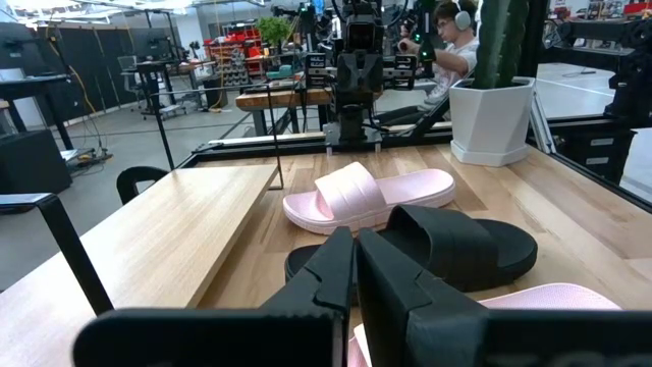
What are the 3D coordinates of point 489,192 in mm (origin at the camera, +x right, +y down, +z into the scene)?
(249, 9, 507)

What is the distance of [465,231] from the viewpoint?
0.310m

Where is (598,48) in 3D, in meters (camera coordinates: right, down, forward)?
(0.663, -0.338, 0.800)

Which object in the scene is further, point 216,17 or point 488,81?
point 216,17

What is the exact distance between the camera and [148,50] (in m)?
4.559

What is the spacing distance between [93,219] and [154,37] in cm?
310.0

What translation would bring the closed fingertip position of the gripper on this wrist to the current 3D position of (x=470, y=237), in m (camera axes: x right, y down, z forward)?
(0.122, 0.028, 0.198)

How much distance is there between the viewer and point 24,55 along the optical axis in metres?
3.434

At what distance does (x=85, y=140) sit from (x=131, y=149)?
77.2 cm

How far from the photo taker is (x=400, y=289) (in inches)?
2.59

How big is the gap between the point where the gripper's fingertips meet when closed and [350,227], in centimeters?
32.8

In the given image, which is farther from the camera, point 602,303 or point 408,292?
point 602,303

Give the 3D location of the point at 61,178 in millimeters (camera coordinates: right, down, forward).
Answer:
(-2581, -73, 3158)

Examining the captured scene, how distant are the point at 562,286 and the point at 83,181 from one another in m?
4.105

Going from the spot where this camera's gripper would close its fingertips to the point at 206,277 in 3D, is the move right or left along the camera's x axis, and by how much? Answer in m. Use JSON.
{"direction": "left", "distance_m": 0.126}

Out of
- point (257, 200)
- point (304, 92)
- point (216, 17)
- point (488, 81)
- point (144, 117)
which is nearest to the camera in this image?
point (257, 200)

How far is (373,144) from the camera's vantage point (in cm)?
73.3

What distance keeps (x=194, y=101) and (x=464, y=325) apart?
20.396ft

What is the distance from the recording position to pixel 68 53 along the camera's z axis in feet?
13.722

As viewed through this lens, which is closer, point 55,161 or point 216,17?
point 55,161

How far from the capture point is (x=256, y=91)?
1806 millimetres

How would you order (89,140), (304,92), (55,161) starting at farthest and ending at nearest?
1. (89,140)
2. (55,161)
3. (304,92)

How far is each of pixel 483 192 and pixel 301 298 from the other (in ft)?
1.677

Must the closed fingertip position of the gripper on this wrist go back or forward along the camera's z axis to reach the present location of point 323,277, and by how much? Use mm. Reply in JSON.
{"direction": "back", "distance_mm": 40}

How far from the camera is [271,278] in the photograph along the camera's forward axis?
0.365m

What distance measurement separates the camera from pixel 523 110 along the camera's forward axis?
54.6cm

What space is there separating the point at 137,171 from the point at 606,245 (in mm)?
731
